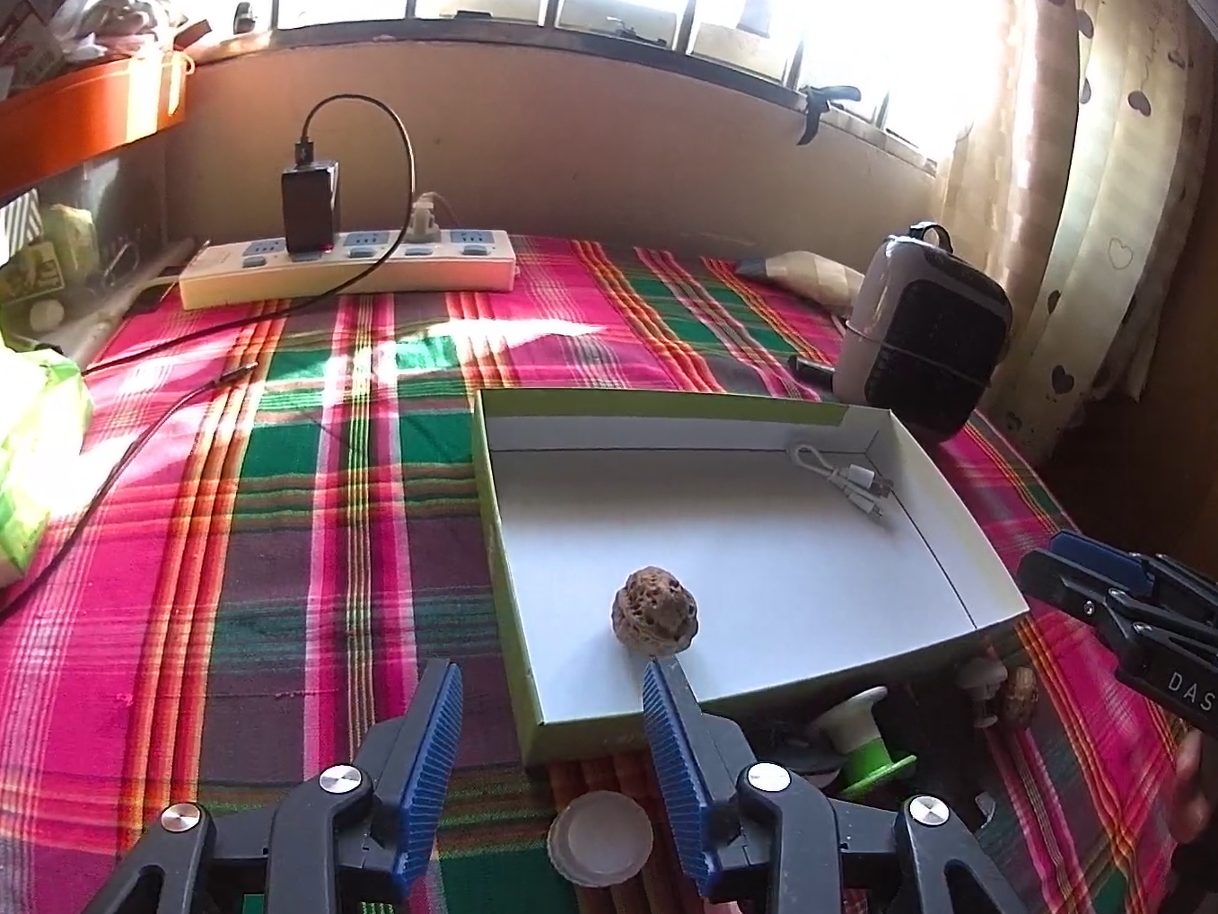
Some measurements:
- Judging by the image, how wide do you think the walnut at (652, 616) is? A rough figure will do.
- 3 centimeters
